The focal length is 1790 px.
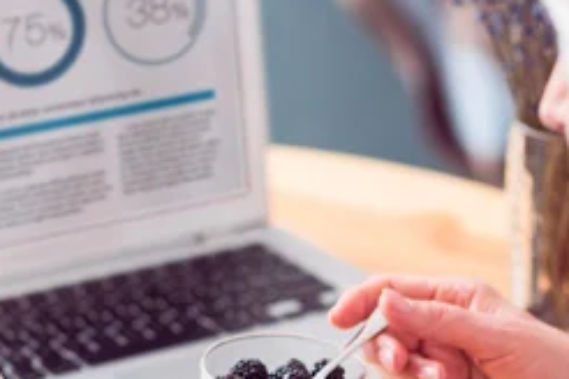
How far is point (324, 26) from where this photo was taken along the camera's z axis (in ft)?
9.37

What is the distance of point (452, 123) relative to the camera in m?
2.83

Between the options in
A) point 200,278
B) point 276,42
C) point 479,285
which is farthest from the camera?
point 276,42

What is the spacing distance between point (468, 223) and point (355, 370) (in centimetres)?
55

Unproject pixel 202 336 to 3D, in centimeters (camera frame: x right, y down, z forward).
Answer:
(-6, 11, 134)

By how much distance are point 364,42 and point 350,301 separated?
1691mm

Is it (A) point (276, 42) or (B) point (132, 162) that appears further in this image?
(A) point (276, 42)

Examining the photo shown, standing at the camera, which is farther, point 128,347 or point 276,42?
point 276,42

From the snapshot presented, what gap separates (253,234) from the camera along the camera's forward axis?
5.06 feet

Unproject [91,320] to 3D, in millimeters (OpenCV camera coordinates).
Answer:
(-147, 100, 1360)

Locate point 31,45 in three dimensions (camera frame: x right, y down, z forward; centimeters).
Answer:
(-20, -12, 143)

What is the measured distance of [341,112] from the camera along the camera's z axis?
2.90 meters

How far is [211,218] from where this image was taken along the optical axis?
1.52 metres

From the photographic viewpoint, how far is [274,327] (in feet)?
4.49

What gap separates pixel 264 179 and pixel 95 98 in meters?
0.18

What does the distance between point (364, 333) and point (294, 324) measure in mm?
217

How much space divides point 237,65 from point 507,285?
29 centimetres

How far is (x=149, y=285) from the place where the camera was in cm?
143

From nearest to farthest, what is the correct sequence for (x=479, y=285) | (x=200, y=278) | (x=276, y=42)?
(x=479, y=285) < (x=200, y=278) < (x=276, y=42)

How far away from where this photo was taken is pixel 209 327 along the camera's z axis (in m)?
1.36

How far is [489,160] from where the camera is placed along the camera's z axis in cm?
273

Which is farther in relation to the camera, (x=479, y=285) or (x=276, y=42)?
(x=276, y=42)

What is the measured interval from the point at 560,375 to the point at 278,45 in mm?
1744
